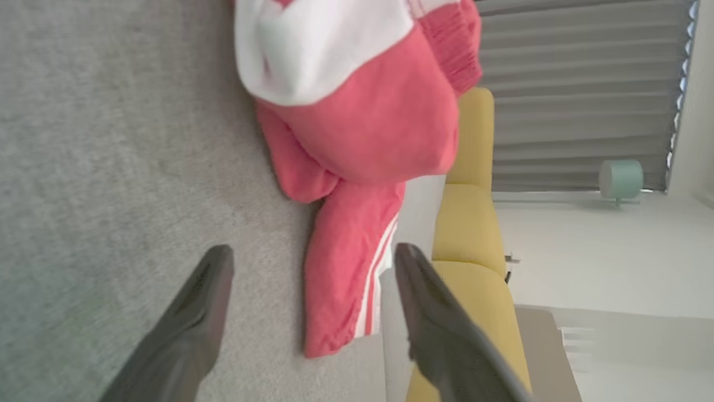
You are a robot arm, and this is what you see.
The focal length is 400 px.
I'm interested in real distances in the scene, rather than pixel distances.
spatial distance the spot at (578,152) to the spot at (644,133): 0.47 m
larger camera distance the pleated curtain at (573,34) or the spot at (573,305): The pleated curtain at (573,34)
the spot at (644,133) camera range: 3.40 m
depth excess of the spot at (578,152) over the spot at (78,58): 3.45 m
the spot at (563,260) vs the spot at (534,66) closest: The spot at (563,260)
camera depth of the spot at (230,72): 0.14 m
